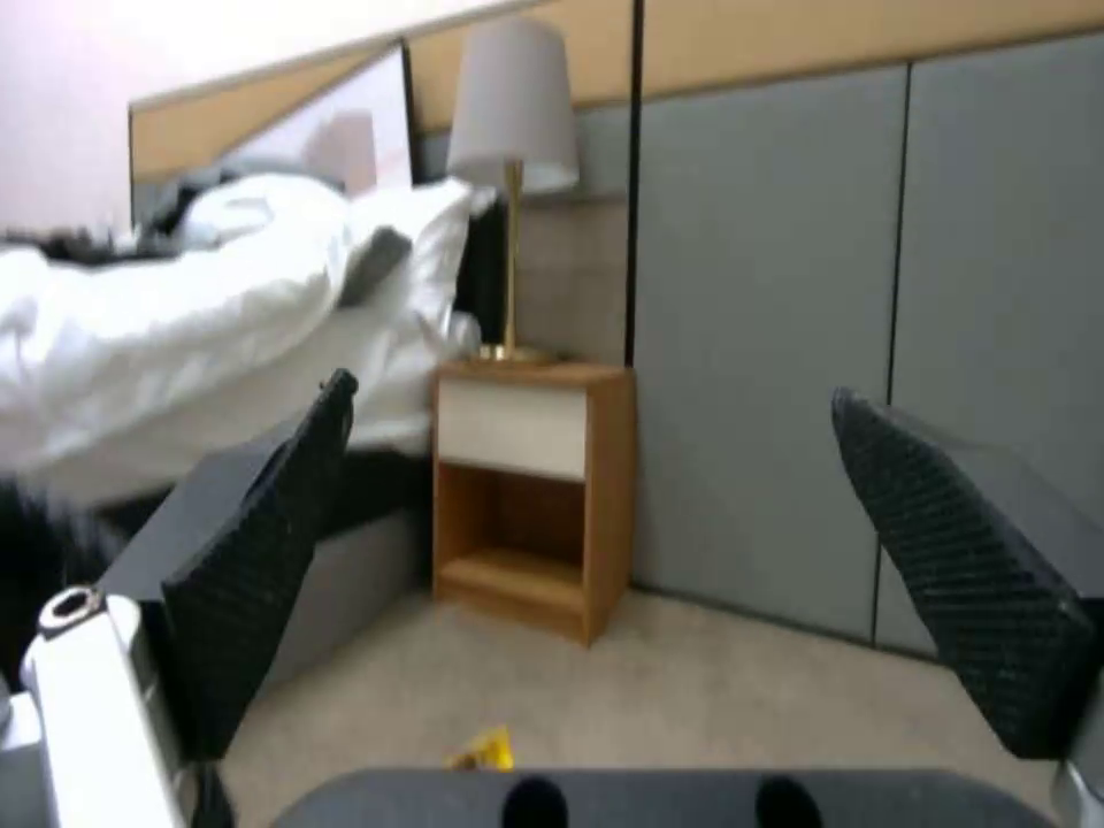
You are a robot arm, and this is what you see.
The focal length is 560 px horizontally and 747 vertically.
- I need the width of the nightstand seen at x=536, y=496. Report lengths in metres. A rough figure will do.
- 0.47 metres.
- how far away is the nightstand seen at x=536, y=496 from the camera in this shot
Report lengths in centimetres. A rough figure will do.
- 145 centimetres.
